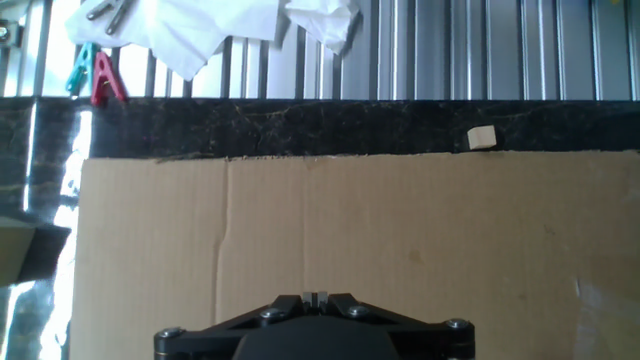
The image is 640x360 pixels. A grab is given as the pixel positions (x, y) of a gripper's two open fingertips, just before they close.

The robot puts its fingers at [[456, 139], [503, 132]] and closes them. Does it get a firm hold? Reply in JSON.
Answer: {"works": true}

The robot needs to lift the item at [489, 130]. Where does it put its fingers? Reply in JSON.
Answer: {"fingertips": [[460, 141], [500, 138]]}

